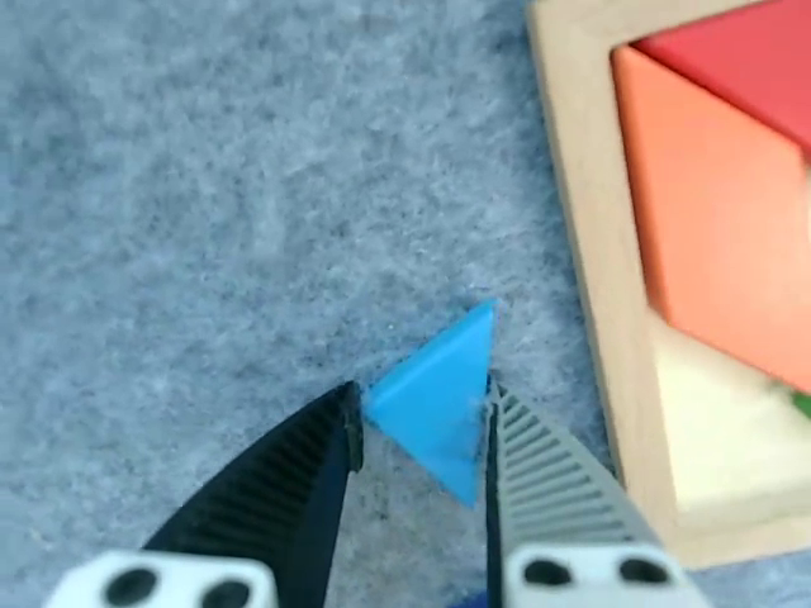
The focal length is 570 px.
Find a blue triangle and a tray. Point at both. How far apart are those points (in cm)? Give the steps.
Blue triangle: pixel (436, 393), depth ≈ 11.0 cm
Tray: pixel (569, 191), depth ≈ 9.4 cm
Gap in the image plane ≈ 4.1 cm
Depth gap = 11.0 - 9.4 = 1.6 cm
Total distance = √(gap in the image plane² + depth gap²) = √(4.1² + 1.6²) = 4.4 cm
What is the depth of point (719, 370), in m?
0.11
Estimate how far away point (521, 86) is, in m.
0.10
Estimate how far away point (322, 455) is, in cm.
10.2
